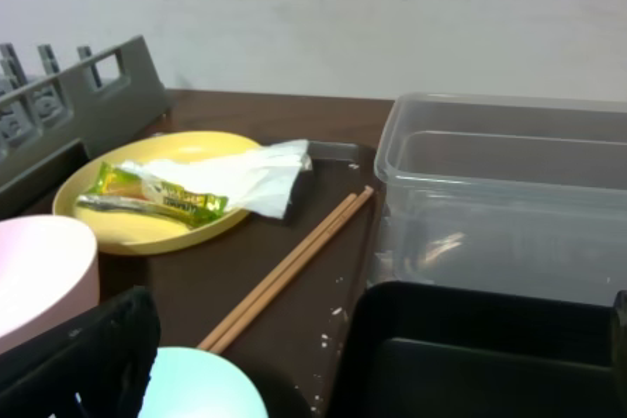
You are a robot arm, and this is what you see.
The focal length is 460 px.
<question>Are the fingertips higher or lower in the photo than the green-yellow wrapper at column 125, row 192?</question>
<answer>lower</answer>
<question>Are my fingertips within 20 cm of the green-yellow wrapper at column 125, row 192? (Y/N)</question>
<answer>N</answer>
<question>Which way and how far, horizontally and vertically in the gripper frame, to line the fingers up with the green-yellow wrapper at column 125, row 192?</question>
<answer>21.9 cm left; 11.5 cm down</answer>
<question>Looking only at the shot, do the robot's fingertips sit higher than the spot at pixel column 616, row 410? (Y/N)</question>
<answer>Y</answer>
